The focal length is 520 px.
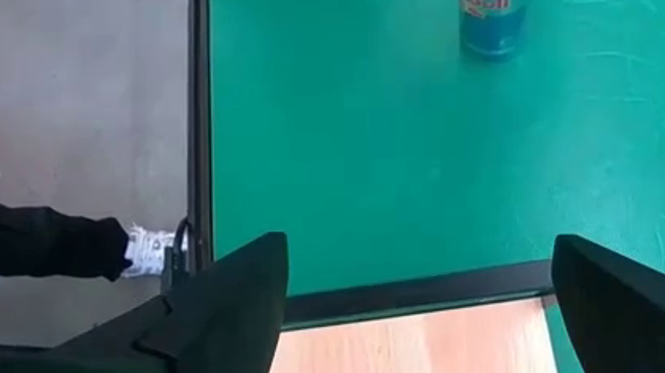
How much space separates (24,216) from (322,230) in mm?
864

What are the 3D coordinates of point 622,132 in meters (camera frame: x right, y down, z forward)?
(0.216, -0.040, 0.361)

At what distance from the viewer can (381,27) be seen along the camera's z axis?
433 millimetres

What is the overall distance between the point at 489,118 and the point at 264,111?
18.5 cm

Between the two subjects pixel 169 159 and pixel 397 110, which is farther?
pixel 169 159

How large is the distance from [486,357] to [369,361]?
2.80 inches

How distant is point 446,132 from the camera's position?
1.287ft

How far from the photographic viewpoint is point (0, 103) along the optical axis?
5.356 ft

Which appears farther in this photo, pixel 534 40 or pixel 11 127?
pixel 11 127

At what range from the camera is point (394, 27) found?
0.430m

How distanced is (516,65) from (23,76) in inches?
66.25

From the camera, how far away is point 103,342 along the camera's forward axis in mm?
64

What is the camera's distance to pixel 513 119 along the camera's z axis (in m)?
0.383

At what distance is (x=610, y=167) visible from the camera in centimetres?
35.7

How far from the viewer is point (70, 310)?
135.9cm

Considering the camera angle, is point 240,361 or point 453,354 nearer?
point 240,361

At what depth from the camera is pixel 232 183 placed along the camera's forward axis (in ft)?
1.383

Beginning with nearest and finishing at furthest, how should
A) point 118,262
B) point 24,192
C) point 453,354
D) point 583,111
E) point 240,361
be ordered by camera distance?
point 240,361 → point 453,354 → point 583,111 → point 118,262 → point 24,192

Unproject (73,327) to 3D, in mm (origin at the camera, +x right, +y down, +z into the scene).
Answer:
(-643, 352, 1342)

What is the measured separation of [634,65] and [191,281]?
0.401 m

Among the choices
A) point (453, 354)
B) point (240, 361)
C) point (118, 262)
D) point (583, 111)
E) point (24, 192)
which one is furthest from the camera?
point (24, 192)

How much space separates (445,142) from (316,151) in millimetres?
102

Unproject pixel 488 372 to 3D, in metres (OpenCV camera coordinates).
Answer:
(0.093, 0.110, 0.300)
